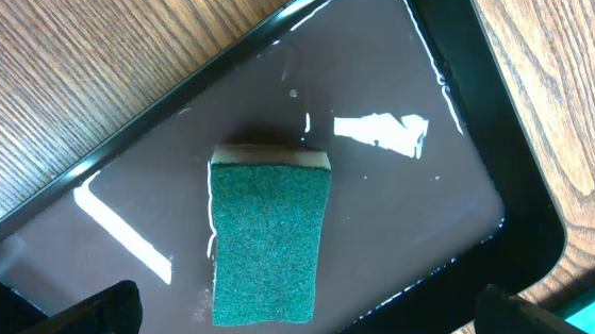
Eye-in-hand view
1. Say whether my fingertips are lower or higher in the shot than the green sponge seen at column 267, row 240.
Lower.
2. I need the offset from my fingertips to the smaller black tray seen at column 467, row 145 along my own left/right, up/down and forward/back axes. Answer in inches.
Right 3.5 inches, up 0.1 inches, forward 4.4 inches.
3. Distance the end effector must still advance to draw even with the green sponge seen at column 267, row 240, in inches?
~2.5 inches.
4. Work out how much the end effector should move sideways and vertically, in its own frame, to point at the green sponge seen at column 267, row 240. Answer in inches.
Left 0.7 inches, down 1.0 inches.
